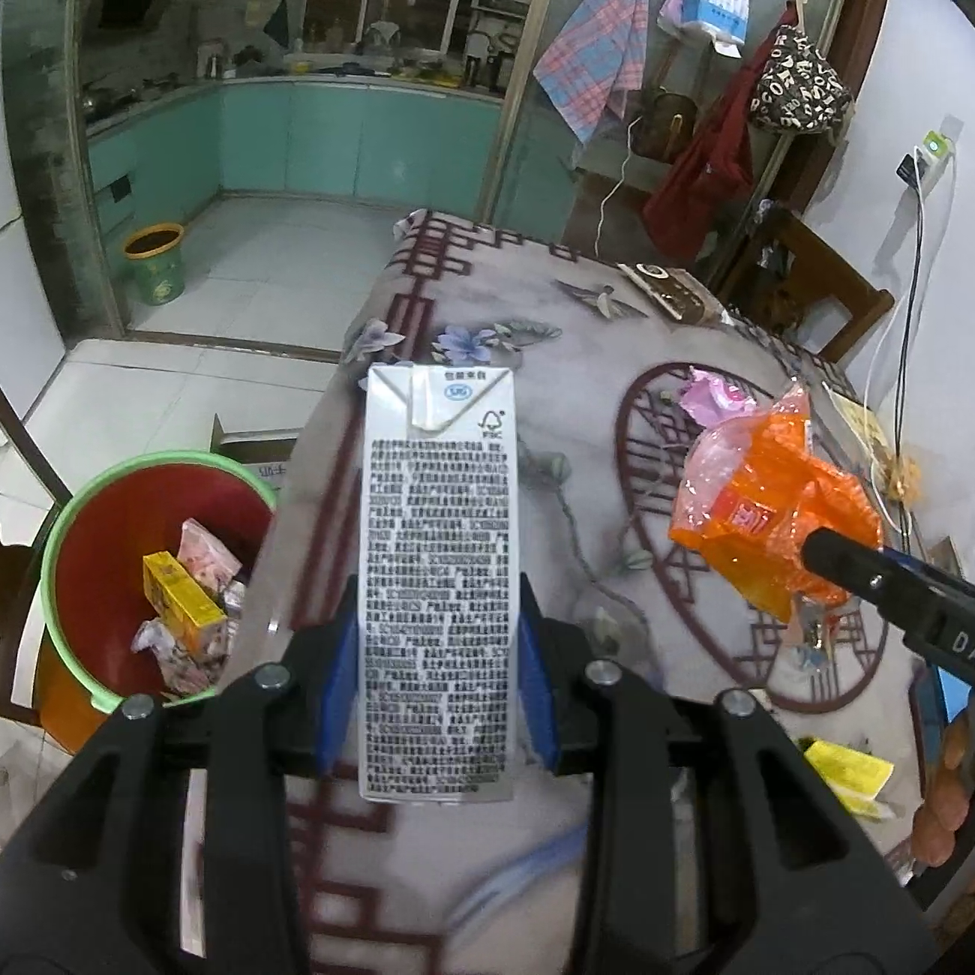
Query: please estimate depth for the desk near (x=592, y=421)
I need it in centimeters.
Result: 40 cm
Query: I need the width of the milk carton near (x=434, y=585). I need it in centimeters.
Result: 4 cm
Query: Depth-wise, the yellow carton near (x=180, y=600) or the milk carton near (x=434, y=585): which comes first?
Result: The milk carton
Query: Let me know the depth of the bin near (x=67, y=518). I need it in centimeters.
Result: 32 cm
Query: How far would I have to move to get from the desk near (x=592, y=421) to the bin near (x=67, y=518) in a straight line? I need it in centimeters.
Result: 49 cm
